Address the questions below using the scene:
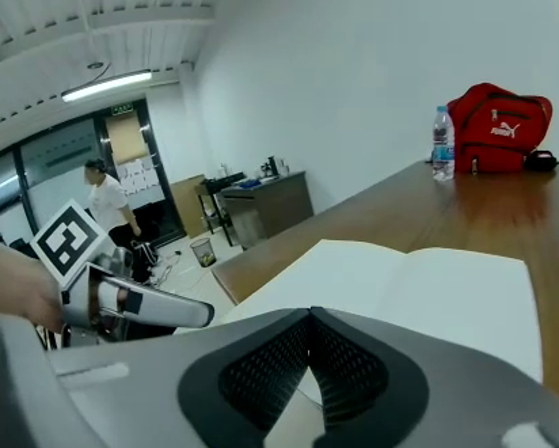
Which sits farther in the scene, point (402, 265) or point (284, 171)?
point (284, 171)

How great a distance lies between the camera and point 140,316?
182mm

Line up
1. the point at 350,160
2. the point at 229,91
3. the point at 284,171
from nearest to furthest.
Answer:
the point at 350,160
the point at 284,171
the point at 229,91

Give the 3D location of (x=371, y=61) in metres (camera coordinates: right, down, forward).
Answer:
(0.432, -0.815, 0.787)

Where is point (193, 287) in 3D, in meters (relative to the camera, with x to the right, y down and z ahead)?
(-0.854, 0.618, 1.961)

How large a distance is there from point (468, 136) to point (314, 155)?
1.055m

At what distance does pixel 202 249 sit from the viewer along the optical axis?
90.41 inches

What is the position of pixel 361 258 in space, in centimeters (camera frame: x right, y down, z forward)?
(11.7, 5.1, 27.7)

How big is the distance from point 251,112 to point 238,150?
2.063ft

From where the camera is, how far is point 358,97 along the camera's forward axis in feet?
3.077

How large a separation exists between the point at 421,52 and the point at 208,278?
2334mm

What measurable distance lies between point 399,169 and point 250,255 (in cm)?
92.0

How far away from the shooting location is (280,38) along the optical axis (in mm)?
1180

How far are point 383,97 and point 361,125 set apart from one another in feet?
0.660

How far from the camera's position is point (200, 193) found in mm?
3110

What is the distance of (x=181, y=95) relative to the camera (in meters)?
3.165

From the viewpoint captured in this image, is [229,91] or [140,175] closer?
[229,91]

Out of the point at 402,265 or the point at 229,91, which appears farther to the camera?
the point at 229,91

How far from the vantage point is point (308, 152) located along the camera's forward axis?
4.750ft

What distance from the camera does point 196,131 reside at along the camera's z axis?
124.19 inches

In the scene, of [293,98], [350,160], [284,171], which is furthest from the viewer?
[284,171]

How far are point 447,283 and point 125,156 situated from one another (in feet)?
14.509

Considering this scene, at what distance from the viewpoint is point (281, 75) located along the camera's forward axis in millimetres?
1333
